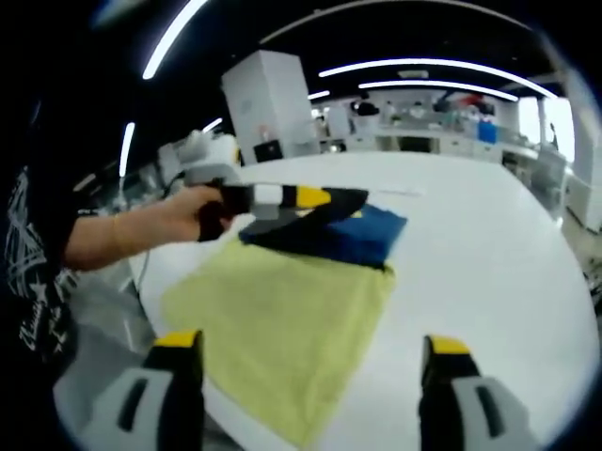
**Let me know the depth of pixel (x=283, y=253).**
~13.4in

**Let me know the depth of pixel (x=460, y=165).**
~23.6in

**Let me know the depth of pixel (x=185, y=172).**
~7.5in

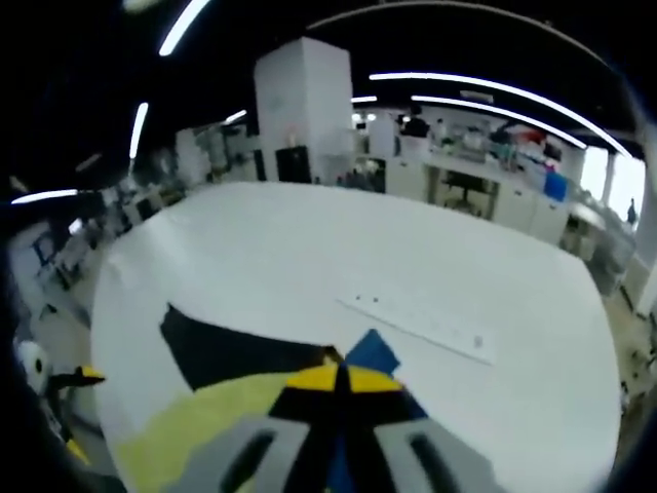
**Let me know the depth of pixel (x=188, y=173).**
~158.1in

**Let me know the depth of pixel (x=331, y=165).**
~107.4in

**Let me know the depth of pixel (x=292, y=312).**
~15.0in

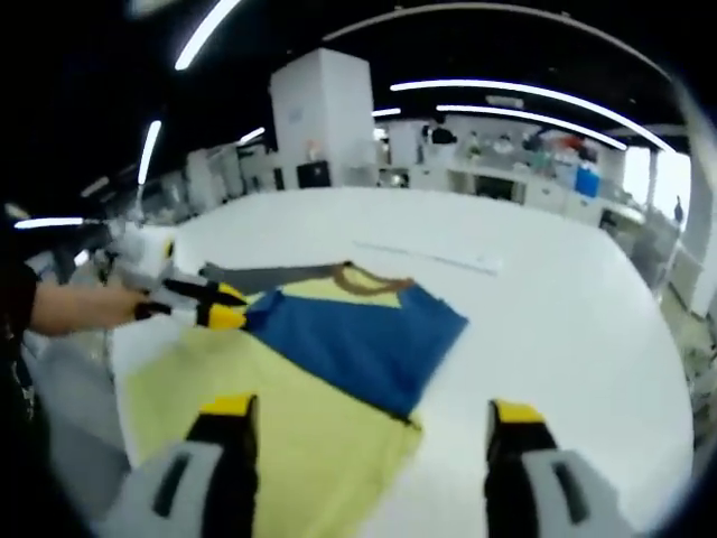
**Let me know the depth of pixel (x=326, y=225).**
~25.1in

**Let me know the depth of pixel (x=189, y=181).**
~148.8in

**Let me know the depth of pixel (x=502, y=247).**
~17.7in

